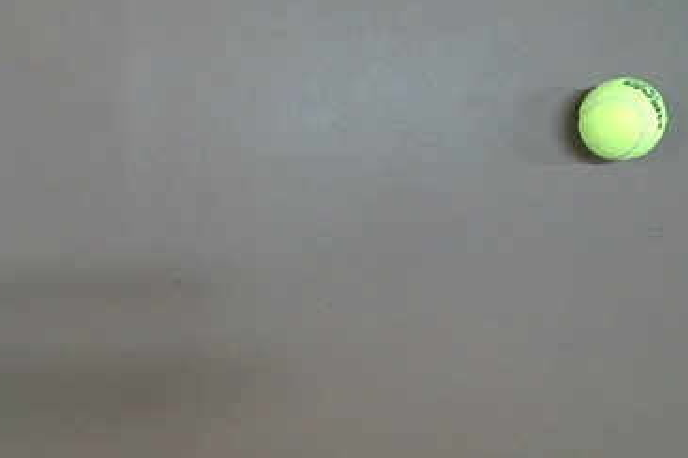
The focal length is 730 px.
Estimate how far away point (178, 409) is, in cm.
64.3
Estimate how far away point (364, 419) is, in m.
0.650
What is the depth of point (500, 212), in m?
0.634
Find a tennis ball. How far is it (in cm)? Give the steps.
Location: (621, 115)
Opposite edges: (622, 78), (622, 159)
Apparent size = 159 - 78 = 81 px
True size ≈ 6.5 cm
Depth = focal length × true size / apparent size = 730 × 6.5 / 81 = 58.6 cm
